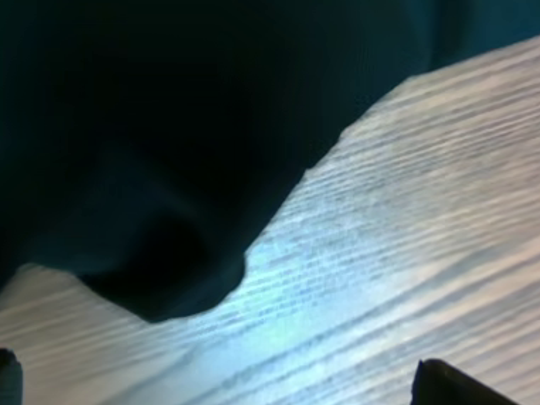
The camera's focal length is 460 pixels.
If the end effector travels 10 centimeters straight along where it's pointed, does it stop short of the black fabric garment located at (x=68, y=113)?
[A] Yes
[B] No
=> B
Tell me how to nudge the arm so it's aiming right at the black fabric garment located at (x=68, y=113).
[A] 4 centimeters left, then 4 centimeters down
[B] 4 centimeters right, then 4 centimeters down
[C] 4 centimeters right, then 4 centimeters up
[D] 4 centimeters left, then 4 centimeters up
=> D
